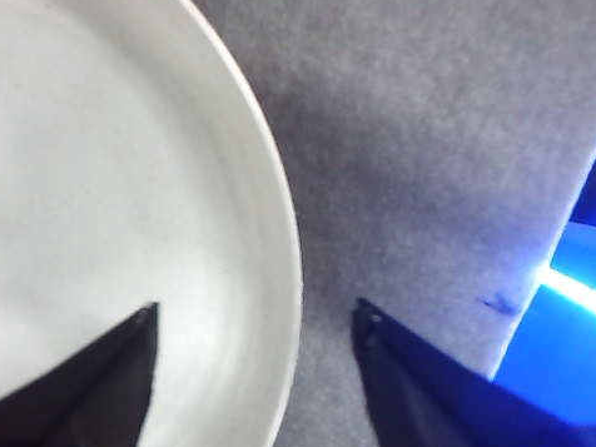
Using the camera on my hand, how far up or down is the plate located at [35, 192] from where I point? (Unit: cm) Positive means up.
Answer:
+1.7
Find the left/right offset of the plate located at [35, 192] relative to the tips of the gripper. (Unit: cm) Count right as positive.
Answer:
-6.5
In the approach direction, what's the distance between the fingertips and the plate located at [35, 192]? (Unit: cm)
Answer:
5.1
